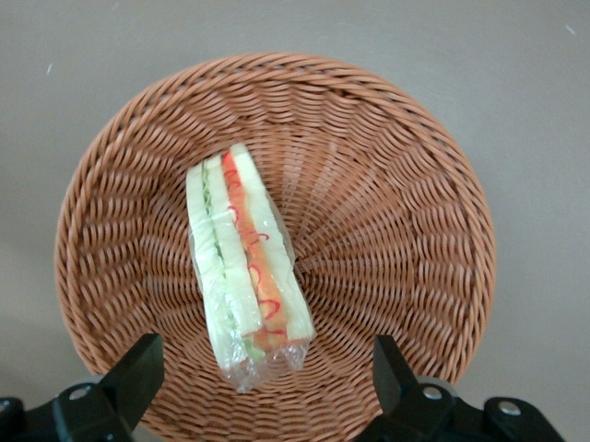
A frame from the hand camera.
The point at (401, 113) and the point at (423, 282): which is further from the camera? Tell me briefly.
The point at (423, 282) is further away.
The point at (267, 105) and the point at (244, 258): which is further from the camera? Tell me briefly.
The point at (267, 105) is further away.
Depth of the point at (386, 47) from the viewer? Measure in millimetres. Tell me briefly.
Estimated at 258 millimeters.
Range to the point at (128, 224)? Measure in millimetres. Tell me briefly.
I'd estimate 266 millimeters.
What's the 3D distance the point at (244, 258) to the point at (128, 224)? Measure in millimetres. Tell me briefly.
Best guess: 124 millimeters.
